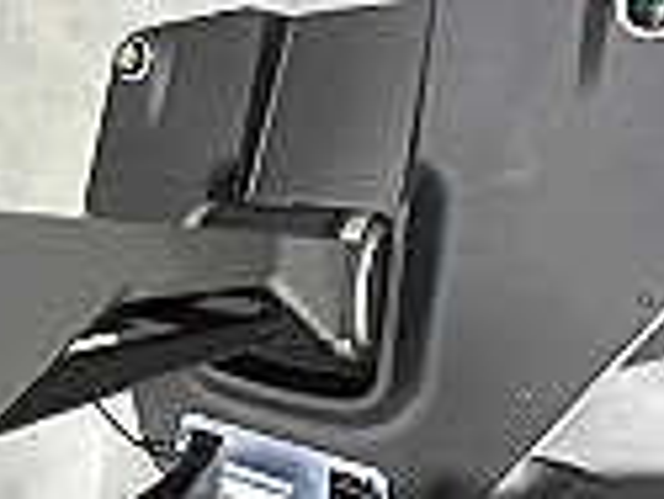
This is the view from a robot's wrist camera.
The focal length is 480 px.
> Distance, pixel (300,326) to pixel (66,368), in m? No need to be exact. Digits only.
0.17
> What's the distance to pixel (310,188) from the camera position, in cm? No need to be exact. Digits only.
51
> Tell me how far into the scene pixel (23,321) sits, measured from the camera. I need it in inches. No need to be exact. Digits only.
5
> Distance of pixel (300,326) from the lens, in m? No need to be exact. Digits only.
0.32
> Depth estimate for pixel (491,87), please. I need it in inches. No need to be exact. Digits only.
16
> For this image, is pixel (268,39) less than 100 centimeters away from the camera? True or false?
True.
